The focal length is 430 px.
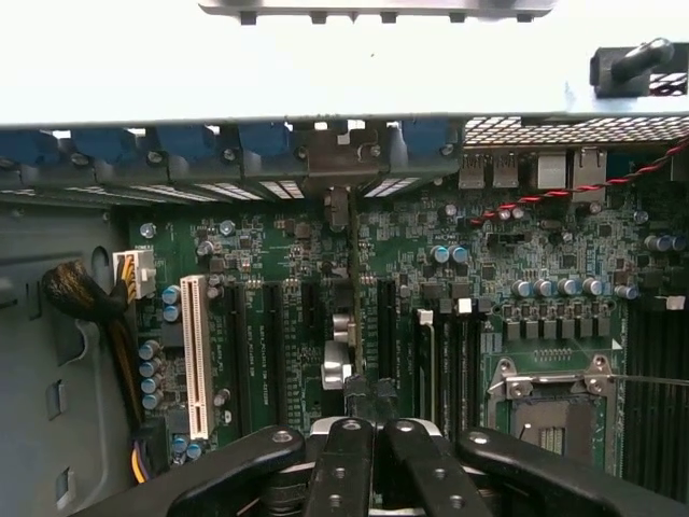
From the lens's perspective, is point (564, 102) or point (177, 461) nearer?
point (564, 102)

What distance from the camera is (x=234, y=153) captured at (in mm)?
117

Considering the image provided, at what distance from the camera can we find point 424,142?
0.112 m

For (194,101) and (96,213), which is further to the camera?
(96,213)

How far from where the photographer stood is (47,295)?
0.157 m

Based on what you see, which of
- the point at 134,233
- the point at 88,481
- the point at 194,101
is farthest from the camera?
the point at 134,233

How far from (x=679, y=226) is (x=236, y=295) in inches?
9.85

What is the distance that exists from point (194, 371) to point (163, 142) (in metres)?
0.147

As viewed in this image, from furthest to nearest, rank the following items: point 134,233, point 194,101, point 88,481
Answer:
point 134,233
point 88,481
point 194,101

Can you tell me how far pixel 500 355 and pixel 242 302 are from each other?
146 millimetres

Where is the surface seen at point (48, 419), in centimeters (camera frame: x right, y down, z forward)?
(-11.7, 6.2, 16.7)

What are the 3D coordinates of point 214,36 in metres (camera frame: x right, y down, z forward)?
(-0.023, -0.041, 0.075)

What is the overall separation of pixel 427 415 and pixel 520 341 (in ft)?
0.218

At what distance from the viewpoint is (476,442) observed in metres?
0.100

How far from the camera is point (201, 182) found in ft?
0.415

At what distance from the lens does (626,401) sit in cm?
24.4

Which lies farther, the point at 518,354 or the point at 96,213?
the point at 518,354

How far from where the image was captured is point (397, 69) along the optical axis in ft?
0.255

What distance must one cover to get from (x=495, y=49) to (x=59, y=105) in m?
0.080

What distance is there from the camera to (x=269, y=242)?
0.748ft

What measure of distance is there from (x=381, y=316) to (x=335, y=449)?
13.9 centimetres

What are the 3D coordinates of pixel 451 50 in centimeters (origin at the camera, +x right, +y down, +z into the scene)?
(2.0, -4.0, 7.8)

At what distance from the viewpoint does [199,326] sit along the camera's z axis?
0.712ft
